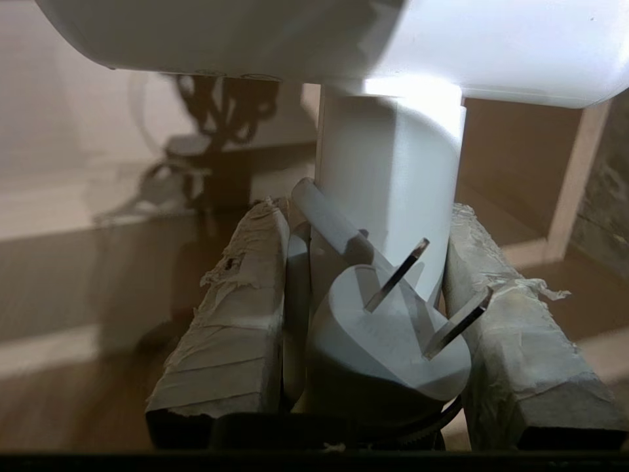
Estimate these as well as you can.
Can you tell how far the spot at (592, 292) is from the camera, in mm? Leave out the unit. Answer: 344
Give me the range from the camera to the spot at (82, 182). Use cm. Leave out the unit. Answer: 48.3
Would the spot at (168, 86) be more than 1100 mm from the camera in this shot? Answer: no
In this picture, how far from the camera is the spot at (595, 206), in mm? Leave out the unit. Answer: 323
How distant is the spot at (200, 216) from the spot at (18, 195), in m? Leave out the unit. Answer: 0.194
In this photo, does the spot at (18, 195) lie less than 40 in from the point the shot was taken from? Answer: yes
